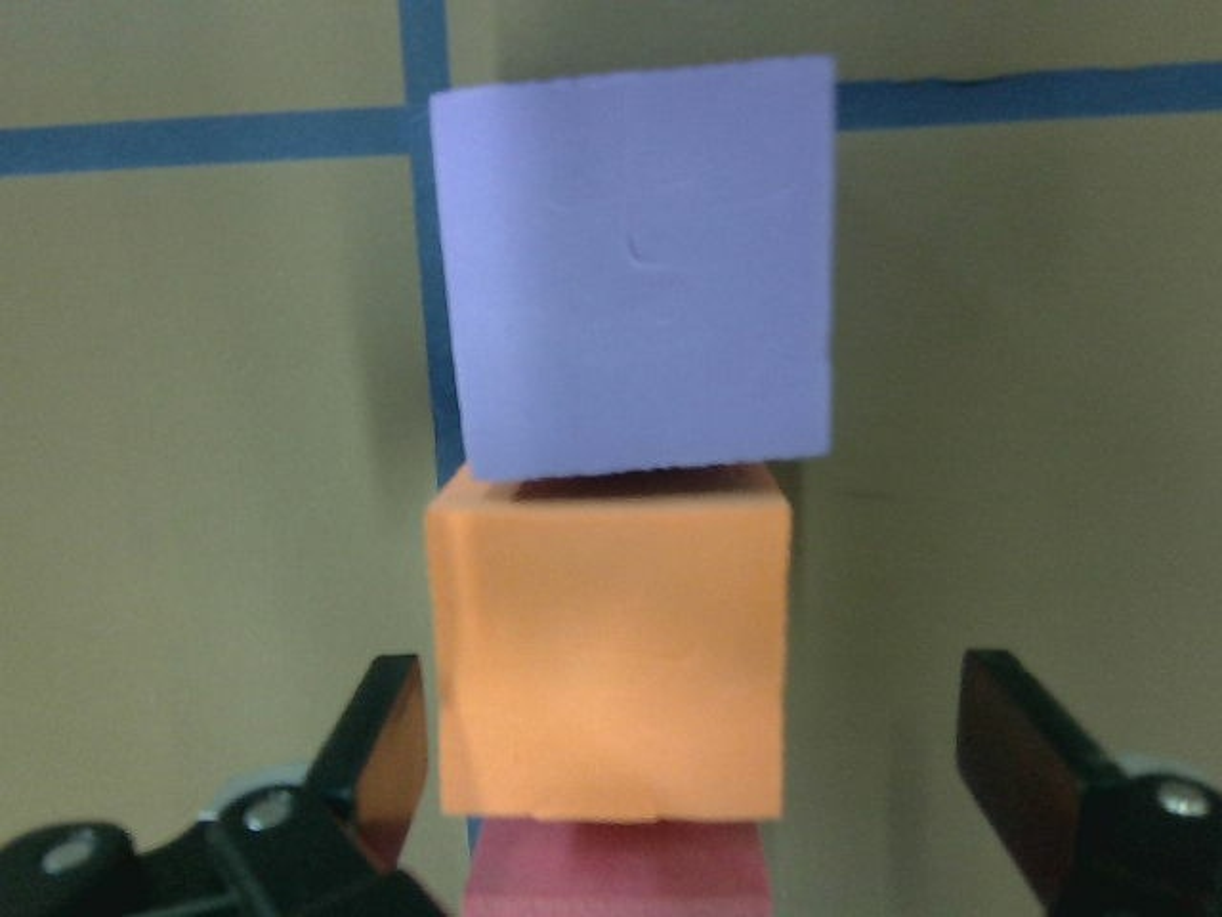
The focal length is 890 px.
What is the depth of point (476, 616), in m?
0.12
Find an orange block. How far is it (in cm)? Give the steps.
Pixel: (608, 625)
Endpoints: (437, 646), (783, 642)
Apparent size = sqrt((783 - 437)**2 + (646 - 642)**2) = 346 px
Real size ~ 4.8 cm
Distance from the camera = focal length * real size / apparent size = 890 * 4.8 / 346 = 12.3 cm
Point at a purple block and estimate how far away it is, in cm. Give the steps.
Pixel: (638, 218)
Endpoints: (630, 73), (662, 465)
Apparent size = sqrt((662 - 630)**2 + (465 - 73)**2) = 393 px
Real size ~ 4.7 cm
Distance from the camera = focal length * real size / apparent size = 890 * 4.7 / 393 = 10.6 cm
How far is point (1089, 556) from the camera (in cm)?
18.3
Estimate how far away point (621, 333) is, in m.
0.11
